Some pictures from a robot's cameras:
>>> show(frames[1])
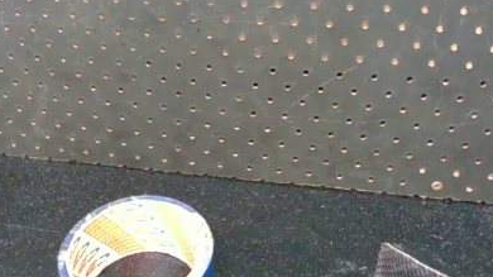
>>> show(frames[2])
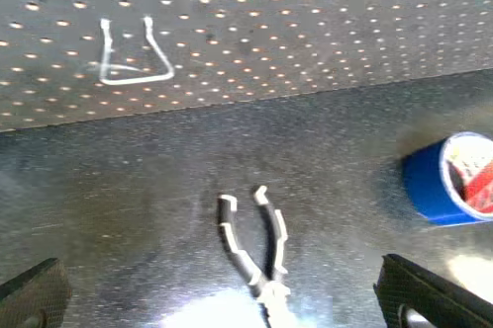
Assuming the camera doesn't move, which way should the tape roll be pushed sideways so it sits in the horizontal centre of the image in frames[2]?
left
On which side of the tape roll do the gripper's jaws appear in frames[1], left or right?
right
